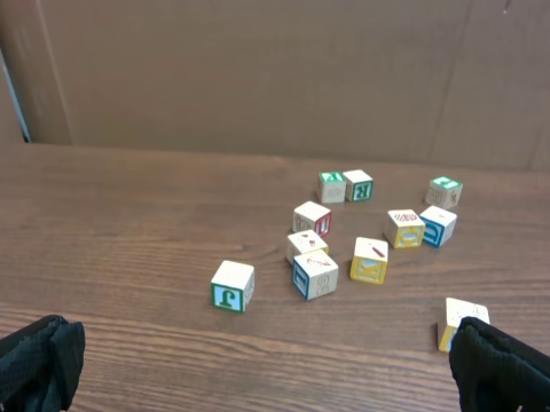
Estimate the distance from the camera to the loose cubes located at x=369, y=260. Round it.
35 centimeters
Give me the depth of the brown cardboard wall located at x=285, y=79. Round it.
58 centimeters
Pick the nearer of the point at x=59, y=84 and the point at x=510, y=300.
The point at x=510, y=300
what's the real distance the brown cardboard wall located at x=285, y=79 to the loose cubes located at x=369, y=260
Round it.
35 centimeters
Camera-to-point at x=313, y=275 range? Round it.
32 centimeters
